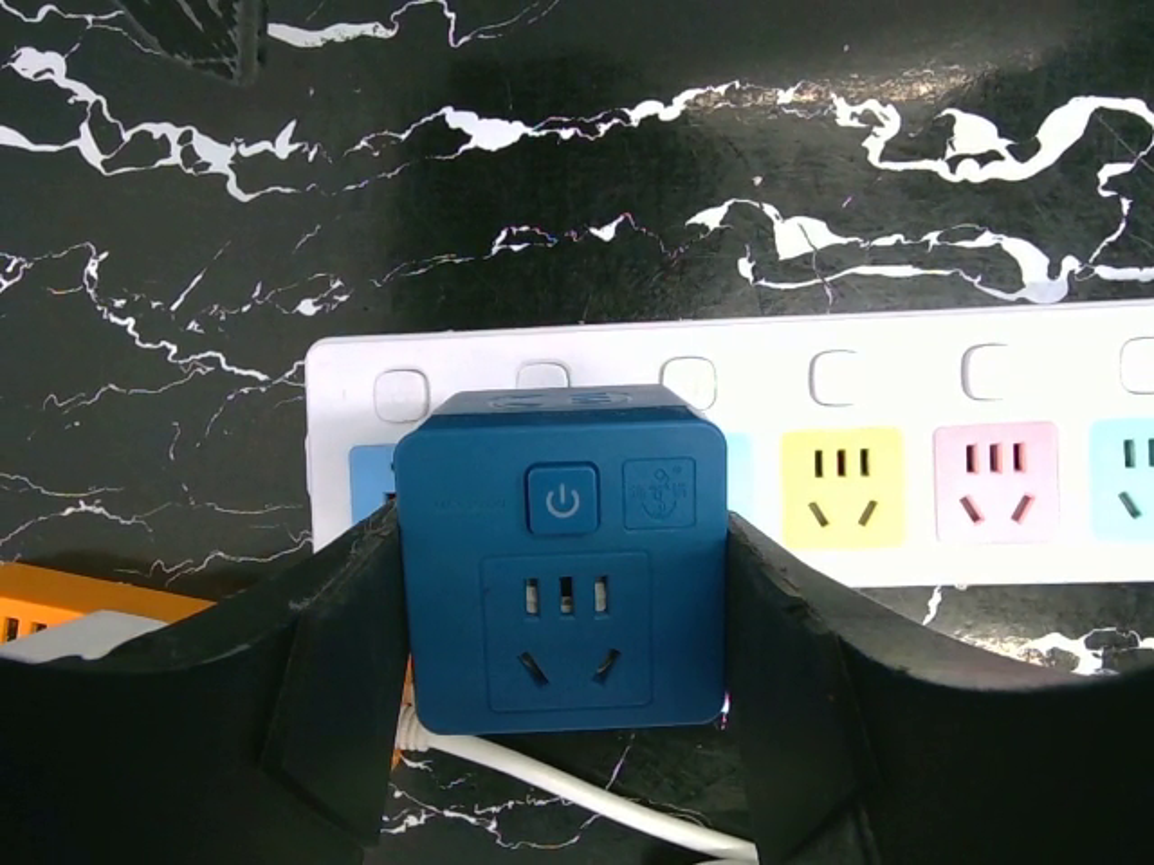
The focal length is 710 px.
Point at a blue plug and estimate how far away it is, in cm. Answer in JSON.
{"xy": [563, 512], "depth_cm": 12.3}
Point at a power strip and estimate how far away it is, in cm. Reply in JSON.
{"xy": [951, 446], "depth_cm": 19.5}
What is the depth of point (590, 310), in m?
0.232
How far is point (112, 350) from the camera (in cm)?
24.6
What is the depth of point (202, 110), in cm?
24.2
